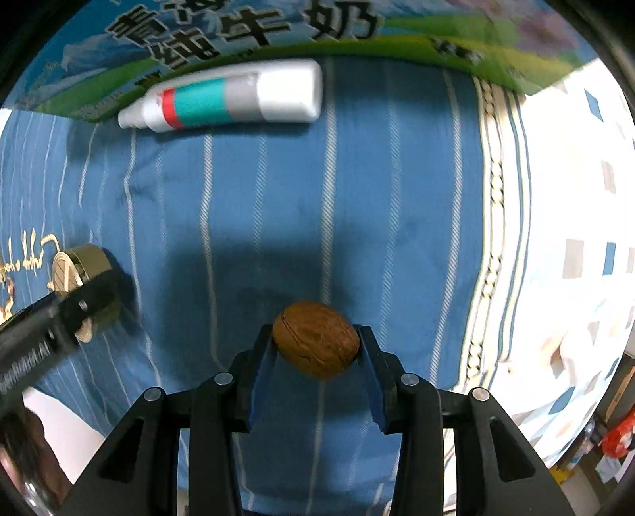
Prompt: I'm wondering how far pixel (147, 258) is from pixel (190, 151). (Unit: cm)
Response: 7.1

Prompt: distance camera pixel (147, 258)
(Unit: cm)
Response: 12.8

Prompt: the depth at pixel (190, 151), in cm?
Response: 11.1

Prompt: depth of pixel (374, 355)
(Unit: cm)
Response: 8.9

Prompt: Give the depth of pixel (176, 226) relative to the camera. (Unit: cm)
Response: 12.1

